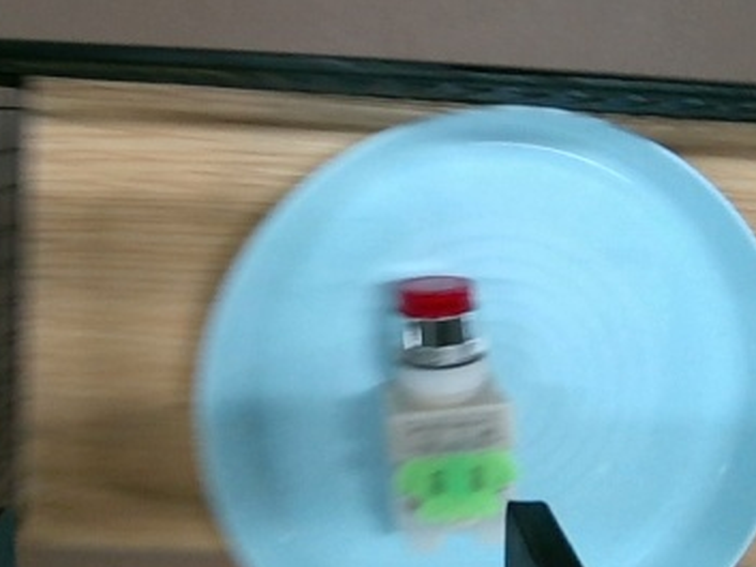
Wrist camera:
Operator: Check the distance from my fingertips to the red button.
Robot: 11.4 centimetres
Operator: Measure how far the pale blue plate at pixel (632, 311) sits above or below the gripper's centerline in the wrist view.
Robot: Up by 1.9 centimetres
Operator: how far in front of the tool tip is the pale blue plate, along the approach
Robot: 11.2 centimetres
